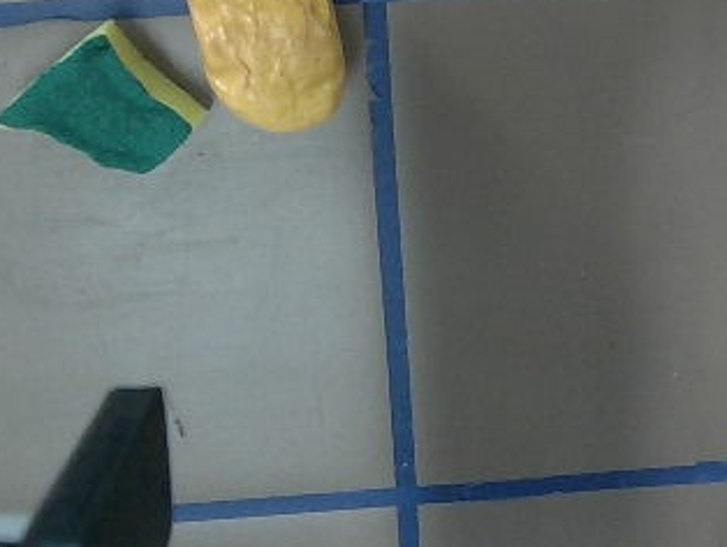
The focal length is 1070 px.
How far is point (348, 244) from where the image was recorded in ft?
1.510

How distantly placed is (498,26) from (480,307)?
0.121m

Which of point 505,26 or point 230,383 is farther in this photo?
point 230,383

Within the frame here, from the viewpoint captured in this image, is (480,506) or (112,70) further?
(480,506)

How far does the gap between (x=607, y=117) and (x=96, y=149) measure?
21.1 centimetres

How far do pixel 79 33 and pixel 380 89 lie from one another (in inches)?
4.91

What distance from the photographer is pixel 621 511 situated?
1.623 feet

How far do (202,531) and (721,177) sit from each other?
27.7 centimetres

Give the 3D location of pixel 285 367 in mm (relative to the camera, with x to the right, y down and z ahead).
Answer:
(-34, 40, 476)

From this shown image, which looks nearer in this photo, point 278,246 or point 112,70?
point 112,70

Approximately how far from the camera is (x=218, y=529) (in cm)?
49.7

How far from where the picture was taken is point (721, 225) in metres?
0.458

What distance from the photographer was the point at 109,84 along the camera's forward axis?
1.367ft

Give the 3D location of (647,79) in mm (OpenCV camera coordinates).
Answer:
(119, -81, 440)

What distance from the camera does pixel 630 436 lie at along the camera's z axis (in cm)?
48.5

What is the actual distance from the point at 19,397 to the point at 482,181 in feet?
0.727

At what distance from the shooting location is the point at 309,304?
46.8 cm

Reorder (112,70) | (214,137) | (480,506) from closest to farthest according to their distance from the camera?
(112,70)
(214,137)
(480,506)

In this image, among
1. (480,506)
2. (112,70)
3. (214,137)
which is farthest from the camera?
(480,506)

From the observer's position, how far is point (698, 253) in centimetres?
46.1

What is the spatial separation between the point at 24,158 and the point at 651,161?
0.867 ft

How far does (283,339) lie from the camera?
0.472m

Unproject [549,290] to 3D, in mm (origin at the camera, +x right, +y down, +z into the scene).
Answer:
(81, 7, 466)
